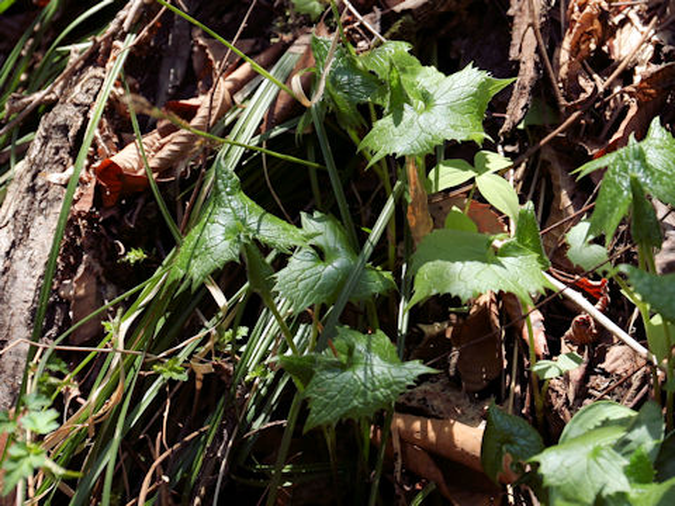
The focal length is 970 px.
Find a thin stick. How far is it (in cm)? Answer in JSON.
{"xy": [591, 103], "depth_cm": 62.9}
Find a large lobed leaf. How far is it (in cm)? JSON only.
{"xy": [353, 377], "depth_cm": 48.8}
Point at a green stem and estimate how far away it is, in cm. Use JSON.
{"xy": [360, 266], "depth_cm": 54.7}
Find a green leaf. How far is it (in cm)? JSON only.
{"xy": [433, 111], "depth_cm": 54.1}
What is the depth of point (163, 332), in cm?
61.0
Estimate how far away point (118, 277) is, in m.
0.651
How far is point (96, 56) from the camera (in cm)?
73.5
